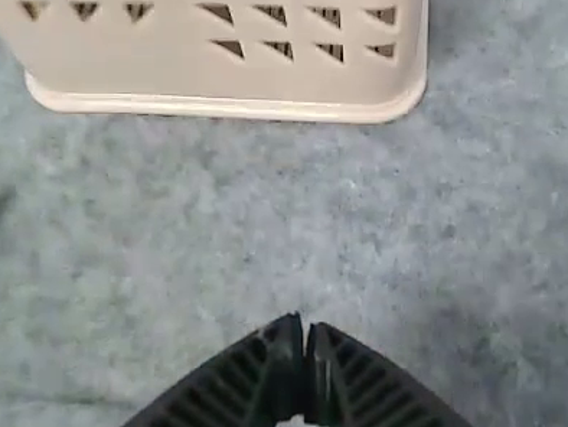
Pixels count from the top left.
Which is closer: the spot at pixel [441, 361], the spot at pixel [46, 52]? the spot at pixel [441, 361]
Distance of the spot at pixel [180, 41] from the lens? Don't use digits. twenty centimetres
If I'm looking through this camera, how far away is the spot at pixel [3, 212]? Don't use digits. twenty-two centimetres
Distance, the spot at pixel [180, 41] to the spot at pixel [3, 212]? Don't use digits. eight centimetres
